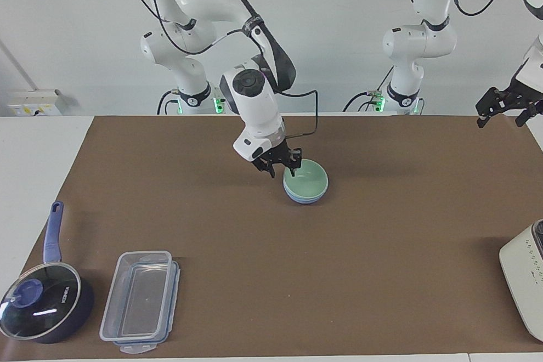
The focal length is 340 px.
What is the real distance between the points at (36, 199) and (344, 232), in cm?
93.1
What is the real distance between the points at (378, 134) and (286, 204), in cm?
44.4
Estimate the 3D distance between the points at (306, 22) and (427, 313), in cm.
136.3
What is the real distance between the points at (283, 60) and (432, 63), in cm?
135.5
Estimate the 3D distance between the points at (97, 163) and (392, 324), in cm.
102.2
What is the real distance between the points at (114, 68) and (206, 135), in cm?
96.5
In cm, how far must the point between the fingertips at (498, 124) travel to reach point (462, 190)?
34.9
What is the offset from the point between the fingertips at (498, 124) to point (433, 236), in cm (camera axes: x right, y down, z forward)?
-6.5, 28.6, 20.7
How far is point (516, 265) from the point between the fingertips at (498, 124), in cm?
36.5
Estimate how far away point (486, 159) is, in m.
1.15
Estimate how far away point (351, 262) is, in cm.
92.2
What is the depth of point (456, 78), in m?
1.92
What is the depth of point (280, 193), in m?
1.05
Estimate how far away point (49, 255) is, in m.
0.83
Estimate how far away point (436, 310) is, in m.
0.85
